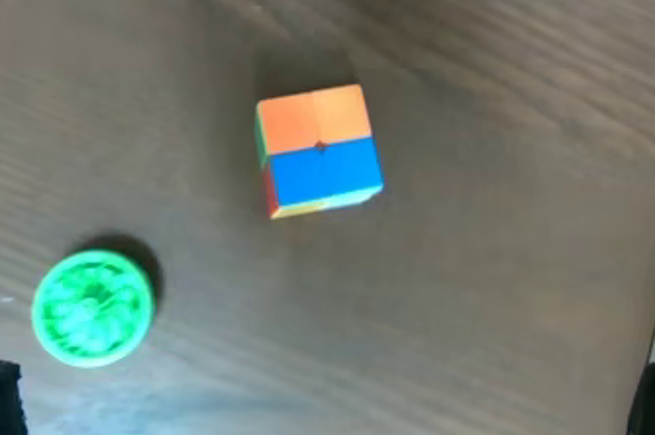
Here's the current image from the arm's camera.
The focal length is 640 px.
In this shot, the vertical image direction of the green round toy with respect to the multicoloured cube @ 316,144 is down.
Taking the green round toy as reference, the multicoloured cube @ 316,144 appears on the right side in the photo.
